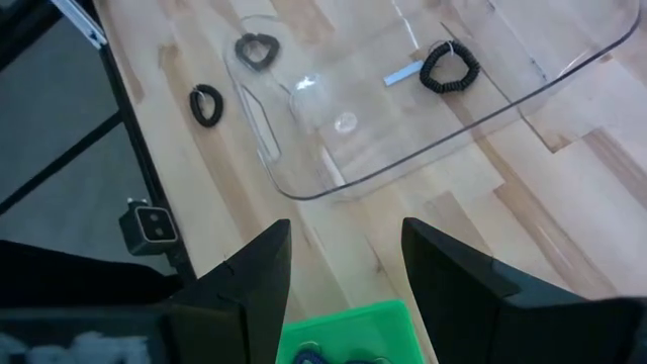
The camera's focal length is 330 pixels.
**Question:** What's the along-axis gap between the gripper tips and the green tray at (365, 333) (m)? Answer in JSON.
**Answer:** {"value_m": 0.131}

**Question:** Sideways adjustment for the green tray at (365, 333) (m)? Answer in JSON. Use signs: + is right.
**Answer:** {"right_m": 0.028}

